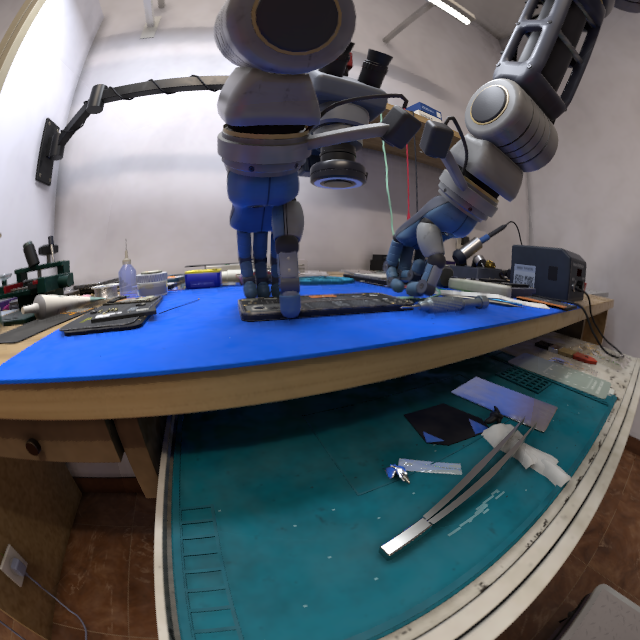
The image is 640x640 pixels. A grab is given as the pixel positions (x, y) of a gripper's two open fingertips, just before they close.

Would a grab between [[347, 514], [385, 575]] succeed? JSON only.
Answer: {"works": false, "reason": "off_balance"}

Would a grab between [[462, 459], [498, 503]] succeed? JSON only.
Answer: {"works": true}

